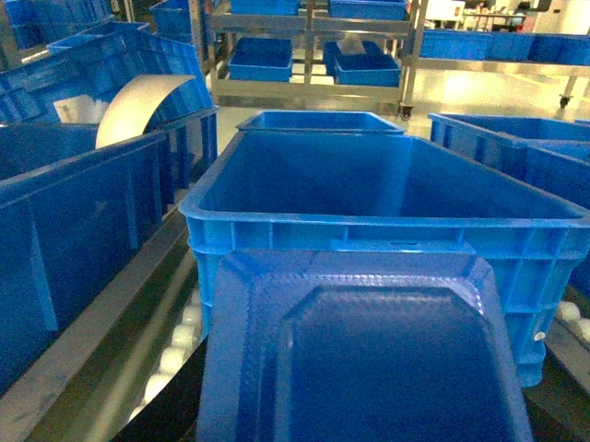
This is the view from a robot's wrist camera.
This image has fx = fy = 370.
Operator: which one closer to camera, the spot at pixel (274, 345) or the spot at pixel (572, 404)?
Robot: spot at pixel (274, 345)
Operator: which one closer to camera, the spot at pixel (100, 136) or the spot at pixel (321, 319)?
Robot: spot at pixel (321, 319)
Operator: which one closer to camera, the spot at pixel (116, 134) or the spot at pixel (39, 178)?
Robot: spot at pixel (39, 178)
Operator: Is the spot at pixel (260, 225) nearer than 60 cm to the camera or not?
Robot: yes
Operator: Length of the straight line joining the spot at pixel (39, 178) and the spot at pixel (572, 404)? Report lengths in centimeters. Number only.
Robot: 50.5
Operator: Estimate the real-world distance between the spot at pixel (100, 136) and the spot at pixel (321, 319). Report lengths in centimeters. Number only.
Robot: 61.6
